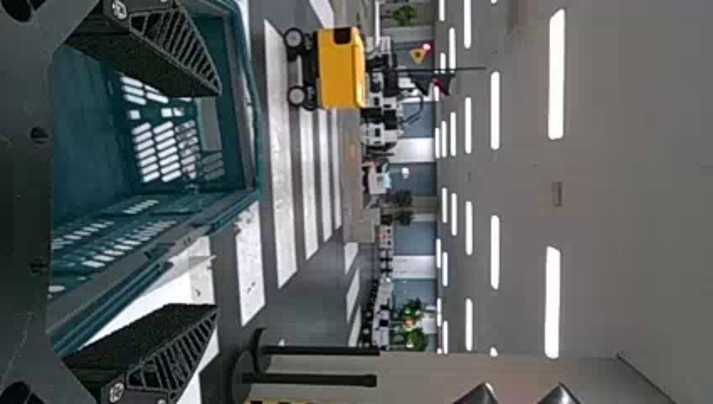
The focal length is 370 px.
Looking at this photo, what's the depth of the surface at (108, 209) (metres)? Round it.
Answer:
~0.37 m.
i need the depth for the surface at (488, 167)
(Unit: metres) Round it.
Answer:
~6.56 m.
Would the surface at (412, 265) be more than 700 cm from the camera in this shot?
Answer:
Yes.
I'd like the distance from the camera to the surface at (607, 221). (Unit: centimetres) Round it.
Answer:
~287 cm.
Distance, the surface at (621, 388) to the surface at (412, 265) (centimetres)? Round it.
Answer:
~1174 cm.
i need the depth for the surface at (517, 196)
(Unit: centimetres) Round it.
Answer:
~506 cm.
